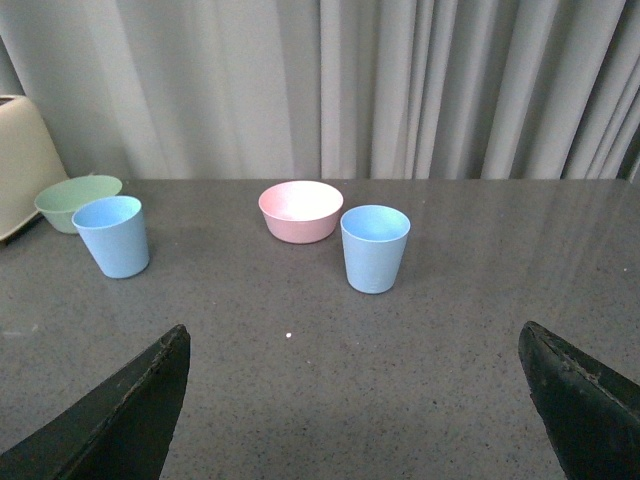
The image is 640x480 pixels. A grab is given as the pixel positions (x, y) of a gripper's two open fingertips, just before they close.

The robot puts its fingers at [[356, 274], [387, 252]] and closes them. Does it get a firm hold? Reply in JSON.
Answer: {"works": false, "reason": "slips"}

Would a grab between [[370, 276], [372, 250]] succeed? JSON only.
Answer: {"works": true}

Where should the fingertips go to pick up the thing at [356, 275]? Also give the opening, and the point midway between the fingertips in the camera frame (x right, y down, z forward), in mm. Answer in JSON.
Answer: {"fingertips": [[332, 252], [412, 259]], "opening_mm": 88, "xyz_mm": [57, 12, 444]}

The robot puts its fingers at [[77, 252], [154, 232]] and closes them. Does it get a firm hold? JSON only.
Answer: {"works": true}

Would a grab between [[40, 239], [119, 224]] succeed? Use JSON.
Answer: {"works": false, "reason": "finger_hits_object"}

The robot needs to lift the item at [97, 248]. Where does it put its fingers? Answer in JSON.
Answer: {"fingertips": [[73, 242], [151, 222]]}

